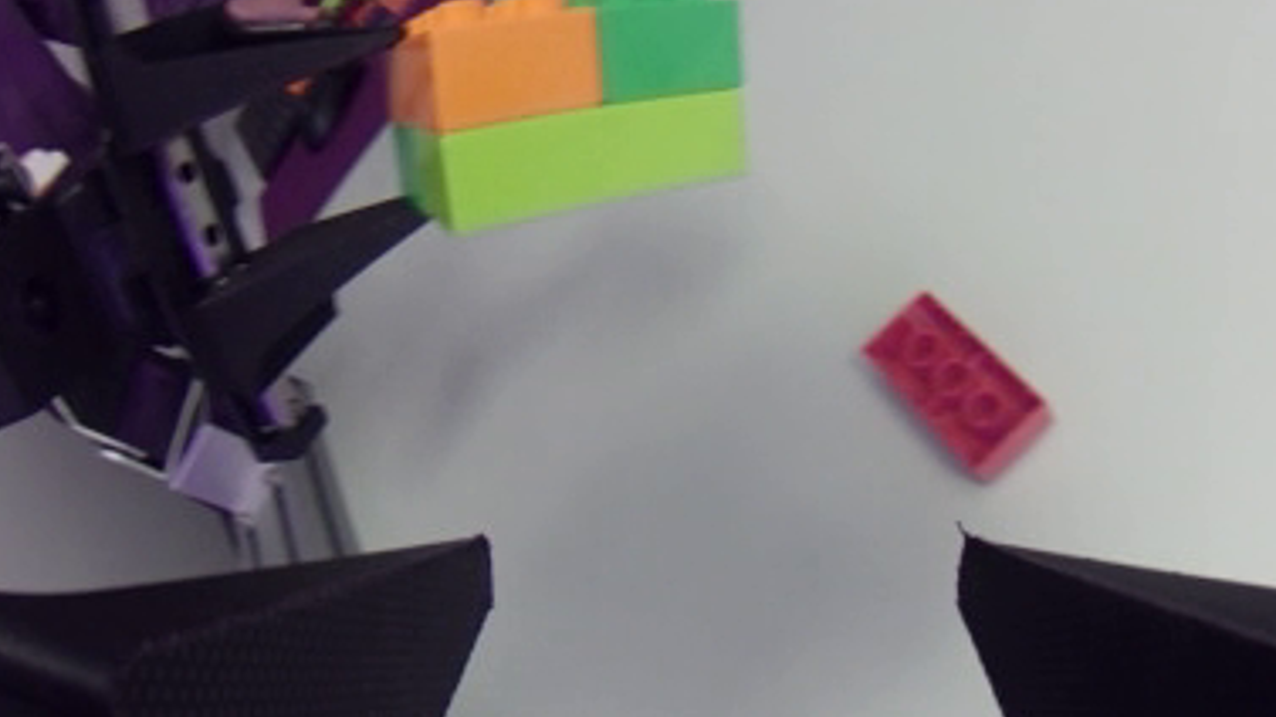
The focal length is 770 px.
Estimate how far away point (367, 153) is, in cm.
64.8
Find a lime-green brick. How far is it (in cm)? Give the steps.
Location: (529, 167)
Opposite edges: (570, 113), (581, 204)
Span in the image = √((581 − 570)² + (204 − 113)²) = 92 px
Real span ≈ 1.7 cm
Distance from the camera = focal length × real span ÷ span in the image = 770 × 1.7 ÷ 92 = 14.2 cm
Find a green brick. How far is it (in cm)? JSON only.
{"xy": [671, 49], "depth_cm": 13.7}
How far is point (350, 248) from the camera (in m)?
0.162
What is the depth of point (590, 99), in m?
0.132
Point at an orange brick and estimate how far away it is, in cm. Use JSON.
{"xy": [499, 62], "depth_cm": 12.1}
